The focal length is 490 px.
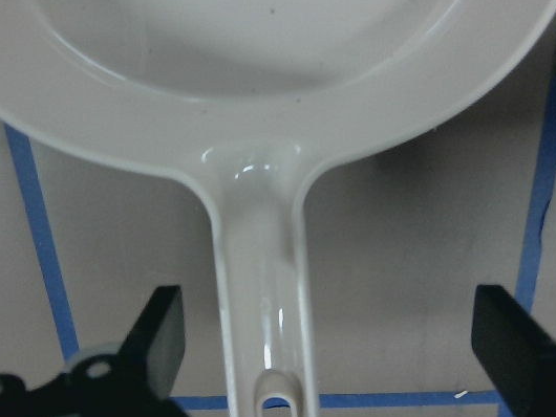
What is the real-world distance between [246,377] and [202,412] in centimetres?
8.7

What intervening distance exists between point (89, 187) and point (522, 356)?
0.196 meters

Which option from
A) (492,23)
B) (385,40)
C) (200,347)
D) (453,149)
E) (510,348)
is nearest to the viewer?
(510,348)

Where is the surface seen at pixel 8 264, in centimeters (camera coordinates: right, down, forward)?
(-13.5, 2.8, 24.7)

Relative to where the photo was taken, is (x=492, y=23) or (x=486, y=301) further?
(x=492, y=23)

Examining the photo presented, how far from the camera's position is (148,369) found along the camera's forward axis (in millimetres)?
100

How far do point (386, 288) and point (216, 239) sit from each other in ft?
0.314

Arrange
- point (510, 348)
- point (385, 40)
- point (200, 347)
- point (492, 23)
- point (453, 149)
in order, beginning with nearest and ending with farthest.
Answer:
point (510, 348) < point (492, 23) < point (385, 40) < point (453, 149) < point (200, 347)

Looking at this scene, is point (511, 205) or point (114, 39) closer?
point (114, 39)

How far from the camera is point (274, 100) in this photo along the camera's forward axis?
20.8cm

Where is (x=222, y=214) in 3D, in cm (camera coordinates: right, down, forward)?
(-2.2, 0.2, 19.5)

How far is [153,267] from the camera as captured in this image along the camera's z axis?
0.804 feet

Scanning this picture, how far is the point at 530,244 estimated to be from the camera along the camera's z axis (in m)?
0.235

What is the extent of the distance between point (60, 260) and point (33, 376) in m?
0.072

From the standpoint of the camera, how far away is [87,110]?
0.631ft

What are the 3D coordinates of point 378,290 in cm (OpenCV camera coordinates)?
(5.0, 4.1, 24.4)

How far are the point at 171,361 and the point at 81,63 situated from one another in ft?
0.455

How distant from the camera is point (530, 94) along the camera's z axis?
21.3 centimetres

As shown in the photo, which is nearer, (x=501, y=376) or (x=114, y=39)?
(x=501, y=376)

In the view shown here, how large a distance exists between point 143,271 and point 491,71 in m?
0.182

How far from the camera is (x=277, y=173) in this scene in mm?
194

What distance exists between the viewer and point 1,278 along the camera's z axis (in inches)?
9.83

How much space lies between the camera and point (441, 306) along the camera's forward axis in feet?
0.806
